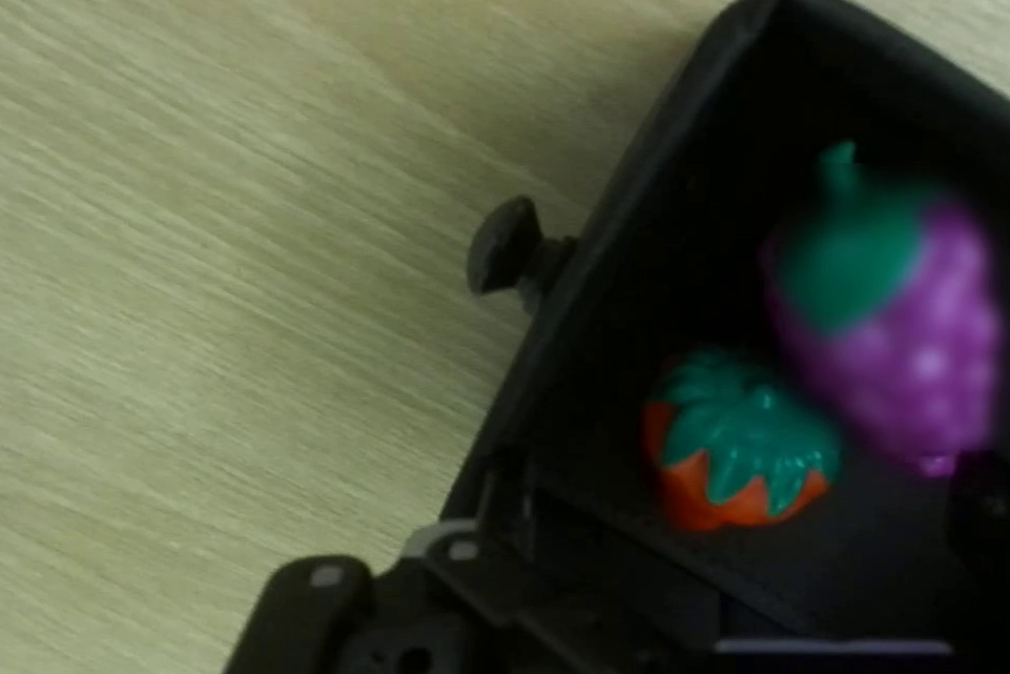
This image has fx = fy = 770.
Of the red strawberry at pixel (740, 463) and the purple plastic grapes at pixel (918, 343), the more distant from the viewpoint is the red strawberry.
